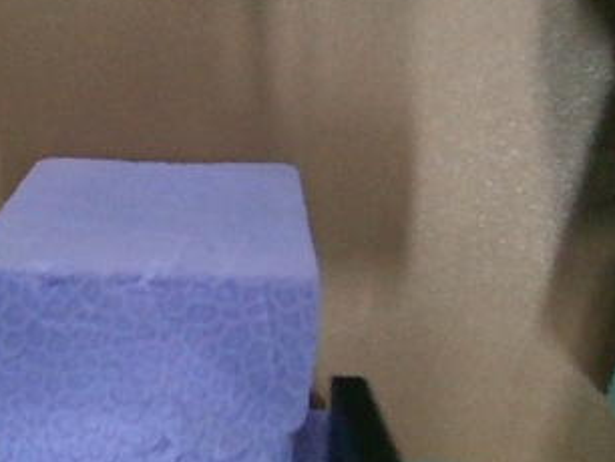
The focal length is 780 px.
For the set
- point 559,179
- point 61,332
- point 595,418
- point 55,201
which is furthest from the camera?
point 595,418

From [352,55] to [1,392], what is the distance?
0.318 feet

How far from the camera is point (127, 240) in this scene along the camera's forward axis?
130 mm

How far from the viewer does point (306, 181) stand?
177mm

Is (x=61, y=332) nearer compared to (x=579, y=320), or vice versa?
(x=61, y=332)

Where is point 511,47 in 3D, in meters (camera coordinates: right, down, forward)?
(0.042, -0.039, 0.166)

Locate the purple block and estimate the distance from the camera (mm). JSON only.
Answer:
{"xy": [139, 404], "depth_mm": 127}

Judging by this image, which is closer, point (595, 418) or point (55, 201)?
point (55, 201)

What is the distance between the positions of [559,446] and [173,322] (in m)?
0.116

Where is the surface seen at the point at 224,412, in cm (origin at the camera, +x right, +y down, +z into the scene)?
(-1.4, 2.9, 12.8)

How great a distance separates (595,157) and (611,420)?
6.4 centimetres

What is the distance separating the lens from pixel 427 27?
0.165 m

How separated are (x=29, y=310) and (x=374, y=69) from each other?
89 millimetres

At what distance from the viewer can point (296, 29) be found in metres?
0.165

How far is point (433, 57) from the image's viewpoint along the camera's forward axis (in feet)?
0.547

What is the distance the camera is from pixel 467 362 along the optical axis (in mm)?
192

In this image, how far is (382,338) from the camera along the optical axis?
19.0 centimetres

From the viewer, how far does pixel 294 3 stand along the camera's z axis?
16.3cm
